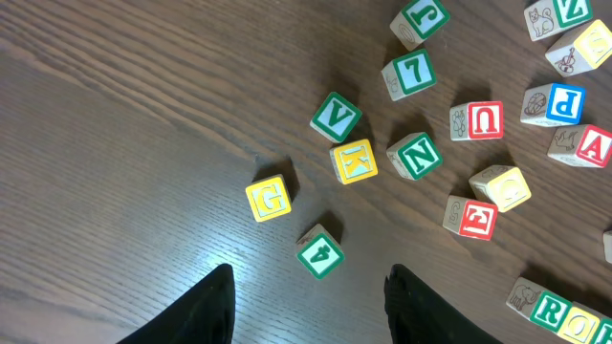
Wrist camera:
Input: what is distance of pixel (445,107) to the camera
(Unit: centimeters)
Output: 28.0 cm
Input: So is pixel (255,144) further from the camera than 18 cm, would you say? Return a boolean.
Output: True
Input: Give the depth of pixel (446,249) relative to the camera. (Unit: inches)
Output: 11.4 in
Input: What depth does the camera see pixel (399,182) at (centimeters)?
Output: 28.3 cm
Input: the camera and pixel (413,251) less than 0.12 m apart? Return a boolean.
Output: False
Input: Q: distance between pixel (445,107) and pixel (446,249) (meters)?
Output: 0.132 m
